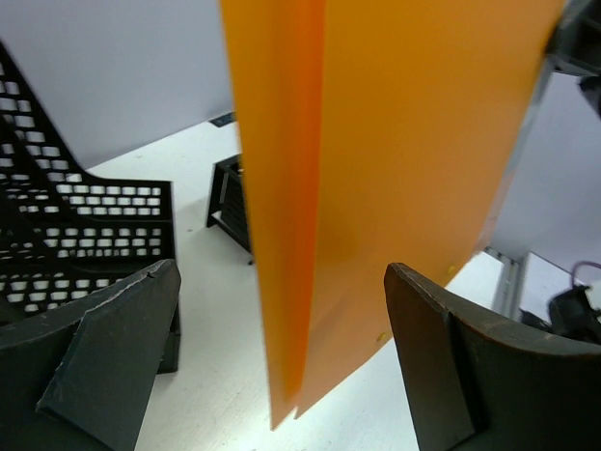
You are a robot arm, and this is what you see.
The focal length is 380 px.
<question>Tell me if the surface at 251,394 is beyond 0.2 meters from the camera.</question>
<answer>yep</answer>
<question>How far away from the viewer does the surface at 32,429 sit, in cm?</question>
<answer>Depth: 7.0 centimeters.</answer>
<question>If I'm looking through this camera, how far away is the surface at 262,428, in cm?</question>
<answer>The surface at 262,428 sits about 43.2 centimeters away.</answer>
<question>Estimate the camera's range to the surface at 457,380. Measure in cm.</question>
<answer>The camera is 8.5 centimeters from the surface at 457,380.</answer>
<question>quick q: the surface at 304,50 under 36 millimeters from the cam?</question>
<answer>nope</answer>
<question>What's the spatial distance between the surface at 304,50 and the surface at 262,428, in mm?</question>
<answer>Best guess: 443 millimeters.</answer>
